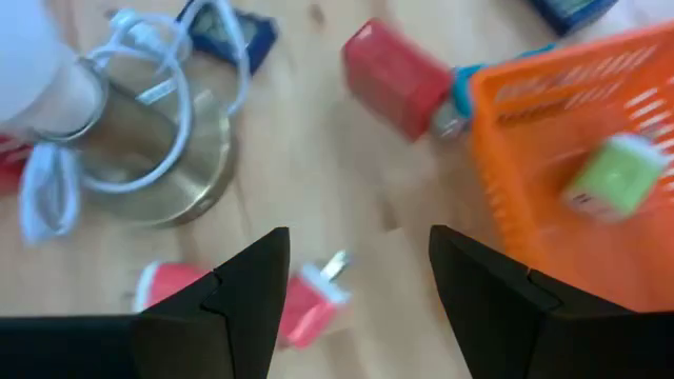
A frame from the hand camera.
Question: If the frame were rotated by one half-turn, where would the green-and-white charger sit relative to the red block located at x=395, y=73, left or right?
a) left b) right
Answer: a

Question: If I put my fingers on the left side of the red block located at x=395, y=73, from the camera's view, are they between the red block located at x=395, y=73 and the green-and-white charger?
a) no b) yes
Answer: a

